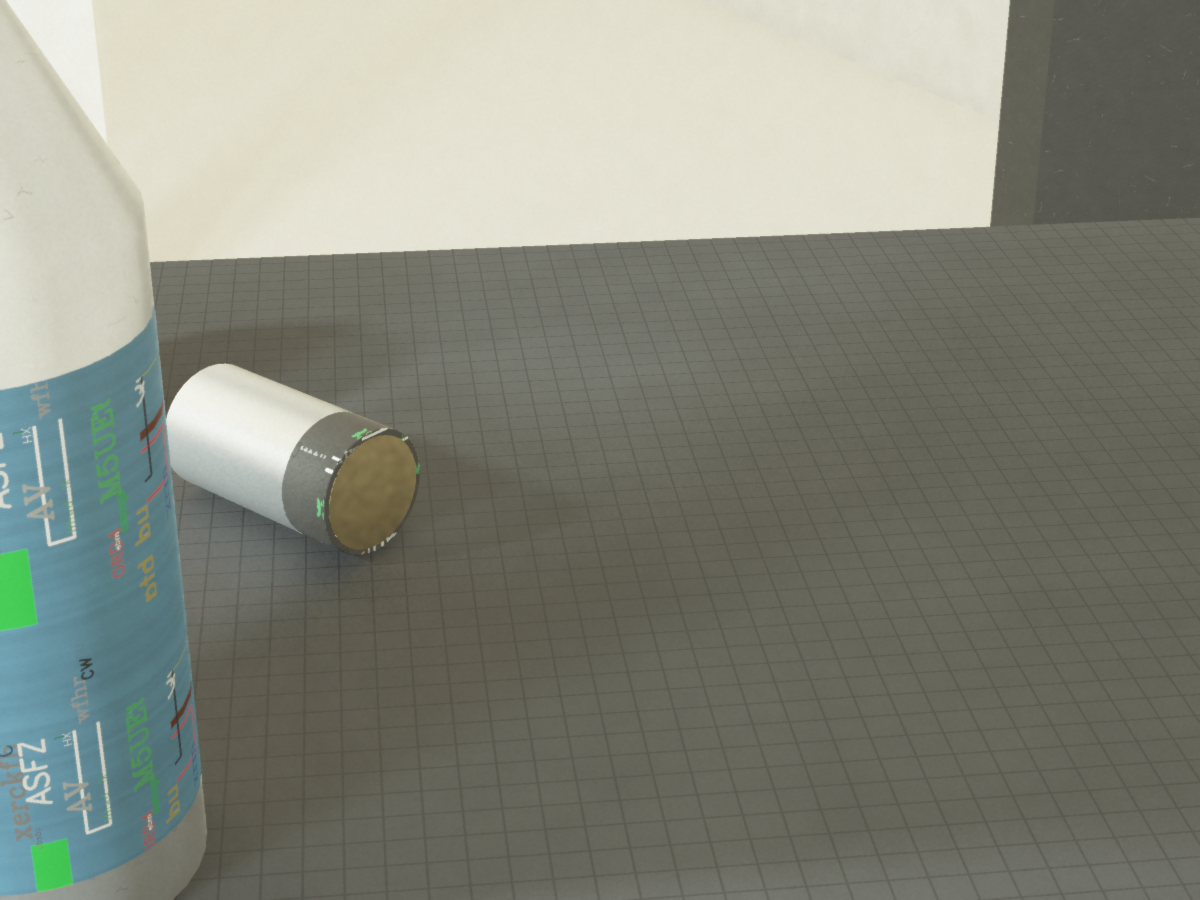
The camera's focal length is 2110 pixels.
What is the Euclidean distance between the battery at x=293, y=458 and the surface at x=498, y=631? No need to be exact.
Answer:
3 in
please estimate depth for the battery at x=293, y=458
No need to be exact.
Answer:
20 in
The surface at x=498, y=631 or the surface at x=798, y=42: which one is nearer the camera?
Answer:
the surface at x=498, y=631
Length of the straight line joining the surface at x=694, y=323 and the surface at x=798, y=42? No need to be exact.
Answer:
128 in
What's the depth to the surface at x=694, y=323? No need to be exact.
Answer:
26 in
